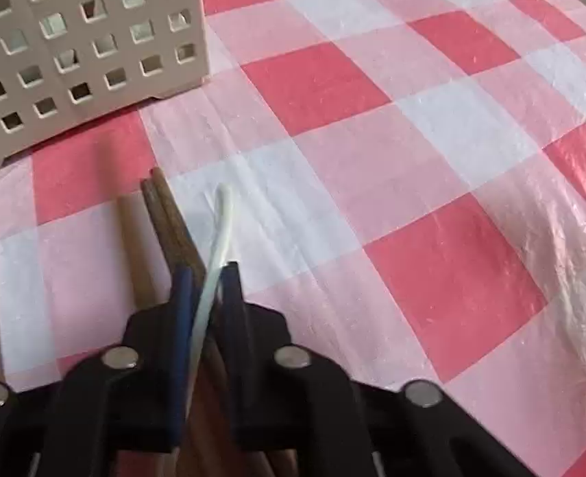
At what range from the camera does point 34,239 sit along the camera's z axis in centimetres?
14.6

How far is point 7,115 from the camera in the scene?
0.148 metres

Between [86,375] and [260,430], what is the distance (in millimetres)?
34

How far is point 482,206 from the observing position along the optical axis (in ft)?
0.540

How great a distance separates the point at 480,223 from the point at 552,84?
0.426 feet

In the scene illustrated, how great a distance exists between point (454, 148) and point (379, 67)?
6.2cm

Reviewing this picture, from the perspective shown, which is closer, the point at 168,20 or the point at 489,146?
the point at 168,20

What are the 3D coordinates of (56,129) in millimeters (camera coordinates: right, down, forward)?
(-106, -47, 165)

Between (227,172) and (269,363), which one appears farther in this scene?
(227,172)

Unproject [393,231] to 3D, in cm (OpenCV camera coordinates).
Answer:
(3.8, -0.2, 15.7)

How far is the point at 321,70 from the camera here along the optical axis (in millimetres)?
204

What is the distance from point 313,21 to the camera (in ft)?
0.749

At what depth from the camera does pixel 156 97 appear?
0.608 ft

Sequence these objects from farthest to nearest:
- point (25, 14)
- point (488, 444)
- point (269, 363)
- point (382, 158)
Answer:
point (382, 158), point (25, 14), point (269, 363), point (488, 444)

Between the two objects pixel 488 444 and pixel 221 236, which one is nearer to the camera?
pixel 488 444

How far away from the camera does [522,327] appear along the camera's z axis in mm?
139

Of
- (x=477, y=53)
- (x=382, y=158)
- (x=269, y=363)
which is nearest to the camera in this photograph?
(x=269, y=363)

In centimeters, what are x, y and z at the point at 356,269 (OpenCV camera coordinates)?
(2.3, 1.1, 14.8)

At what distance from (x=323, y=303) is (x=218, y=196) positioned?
5.8 cm

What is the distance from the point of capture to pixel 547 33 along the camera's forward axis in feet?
0.799

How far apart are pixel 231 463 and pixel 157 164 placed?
0.120 m

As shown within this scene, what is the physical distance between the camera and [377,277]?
147 mm

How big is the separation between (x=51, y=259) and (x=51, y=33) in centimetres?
8.9
